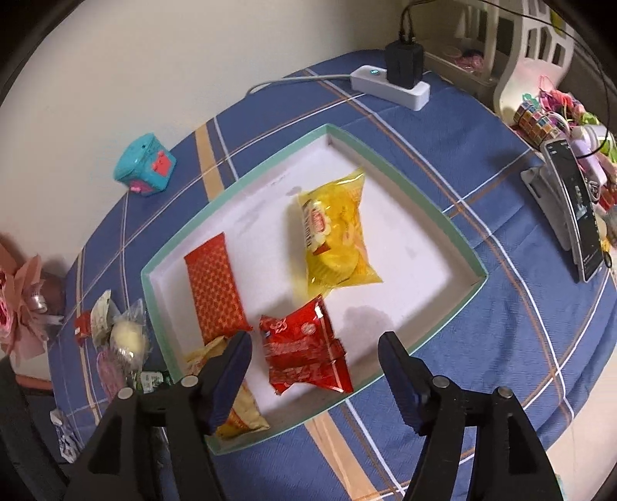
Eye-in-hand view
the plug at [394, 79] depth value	22.9 cm
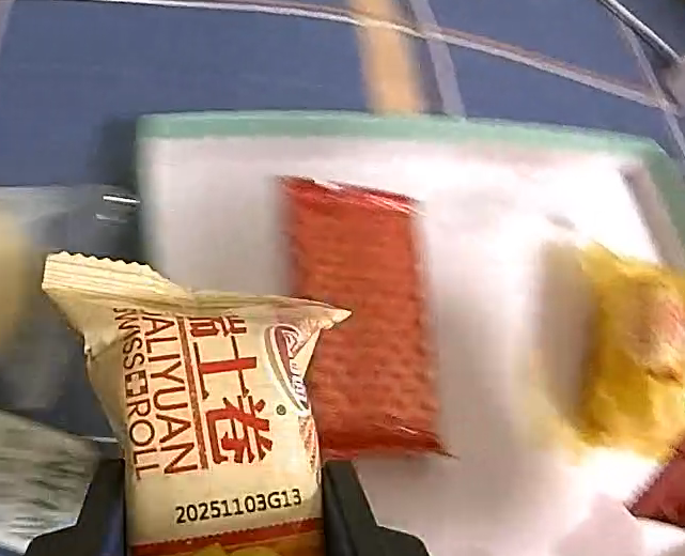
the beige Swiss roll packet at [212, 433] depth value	10.5 cm
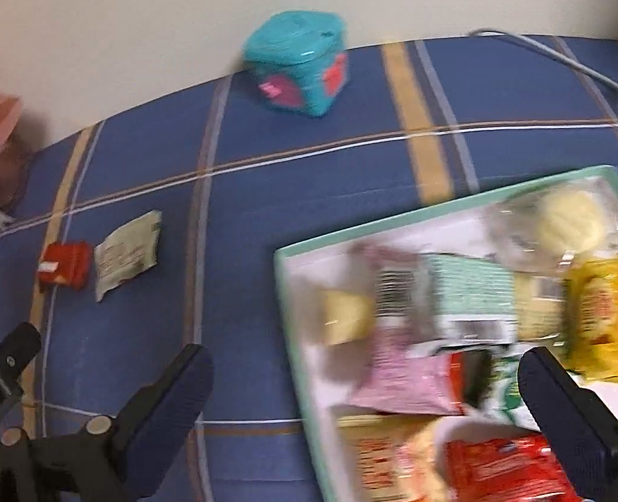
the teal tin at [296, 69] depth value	29.4 cm
